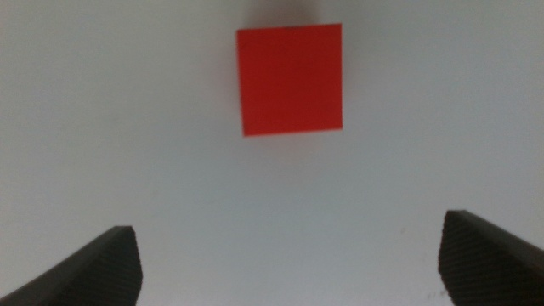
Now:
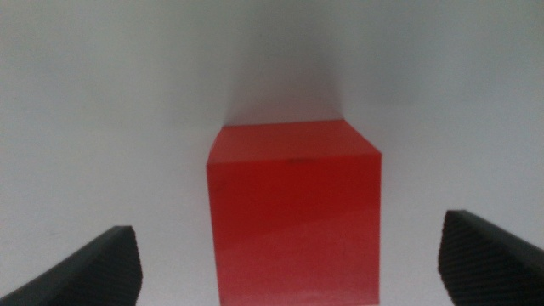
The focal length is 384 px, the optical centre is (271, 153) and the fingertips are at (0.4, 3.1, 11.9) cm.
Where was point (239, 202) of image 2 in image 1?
[256, 56]
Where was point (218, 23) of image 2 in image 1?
out of view
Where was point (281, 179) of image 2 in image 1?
[282, 40]
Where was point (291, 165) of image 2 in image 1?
[288, 30]
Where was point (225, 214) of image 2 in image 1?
[247, 64]
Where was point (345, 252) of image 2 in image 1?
[320, 95]
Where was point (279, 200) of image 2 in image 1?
[281, 54]
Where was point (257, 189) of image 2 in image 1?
[267, 46]
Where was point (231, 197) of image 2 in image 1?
[251, 52]
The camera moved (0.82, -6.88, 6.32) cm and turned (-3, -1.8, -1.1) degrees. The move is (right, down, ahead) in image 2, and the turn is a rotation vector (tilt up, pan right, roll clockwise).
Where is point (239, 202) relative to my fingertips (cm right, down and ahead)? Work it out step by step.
Match in image 1: (256, 56)
Lens distortion: small
Without the rotation = (256, 56) rotated by (3, 1.8, 1.1) degrees = (270, 34)
Disparity in y = 34 - 202 = -168 px
Pixels from centre = 34 - 153 = -119 px
Depth = (focal length · move down - pixels from centre · move ahead) / disparity = (384 · (-6.88) - (-119) · 6.32) / (-168) = (-2641.92 - (-752.08)) / (-168) = -1889.84 / (-168) = 11.2 cm
Right of the camera = (x - centre x) · depth / focal length = (239 - 271) · 11.2 / 384 = -0.9 cm
Down from the camera = (y - centre y) · depth / focal length = (202 - 153) · 11.2 / 384 = 1.4 cm
Offset = (right, down, depth) - fingertips = (-0.9, 1.4, 11.2) - (0.4, 3.1, 11.9) = (-1.3, -1.7, -0.7) cm
Between the fingers? no
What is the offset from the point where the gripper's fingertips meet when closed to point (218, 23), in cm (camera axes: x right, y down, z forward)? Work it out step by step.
Match in image 1: out of view, so can't triangulate
Depth ≈ 14.4 cm
Right of the camera = (x - centre x) · depth / focal length = (218 - 271) · 14.4 / 384 = -2.0 cm
Down from the camera = (y - centre y) · depth / focal length = (23 - 153) · 14.4 / 384 = -4.9 cm
Offset = (right, down, depth) - fingertips = (-2.0, -4.9, 14.4) - (0.4, 3.1, 11.9) = (-2.4, -8.0, 2.5) cm
Between the fingers? no
